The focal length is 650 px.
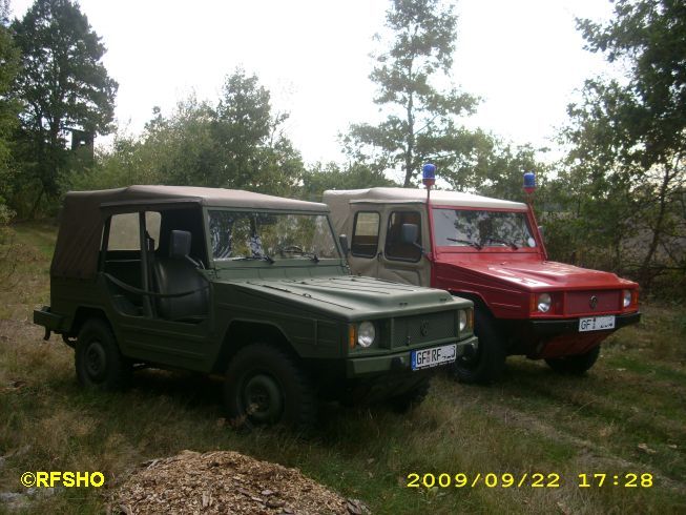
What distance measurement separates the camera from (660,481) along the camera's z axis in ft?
14.6

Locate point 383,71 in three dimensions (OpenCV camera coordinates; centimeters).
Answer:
(125, -564, 1967)

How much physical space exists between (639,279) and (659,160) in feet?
13.3

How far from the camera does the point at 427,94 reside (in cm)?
1947

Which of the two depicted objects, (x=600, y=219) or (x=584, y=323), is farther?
(x=600, y=219)

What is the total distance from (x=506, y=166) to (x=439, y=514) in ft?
46.3

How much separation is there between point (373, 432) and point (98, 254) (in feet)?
10.2

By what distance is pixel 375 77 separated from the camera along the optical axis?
19.8m

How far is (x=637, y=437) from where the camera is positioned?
5.33 meters

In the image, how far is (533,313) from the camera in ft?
20.1

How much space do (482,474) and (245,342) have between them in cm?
198

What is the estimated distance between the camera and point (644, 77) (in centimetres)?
905

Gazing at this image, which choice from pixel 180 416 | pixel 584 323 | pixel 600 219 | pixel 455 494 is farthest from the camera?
pixel 600 219

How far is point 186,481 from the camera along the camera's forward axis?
3533 millimetres

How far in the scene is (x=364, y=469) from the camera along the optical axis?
427cm

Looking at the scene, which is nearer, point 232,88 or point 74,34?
point 232,88

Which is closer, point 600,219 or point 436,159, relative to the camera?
point 600,219

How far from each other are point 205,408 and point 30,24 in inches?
1499

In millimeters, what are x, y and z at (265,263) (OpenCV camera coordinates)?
(-648, 48, 5391)

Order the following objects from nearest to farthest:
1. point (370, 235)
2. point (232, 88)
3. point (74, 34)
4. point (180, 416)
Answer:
point (180, 416) < point (370, 235) < point (232, 88) < point (74, 34)

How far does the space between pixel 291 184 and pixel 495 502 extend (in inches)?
693

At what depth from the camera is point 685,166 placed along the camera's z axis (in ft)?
37.4

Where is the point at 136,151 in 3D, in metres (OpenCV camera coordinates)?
(-8.85, -4.52, 27.66)
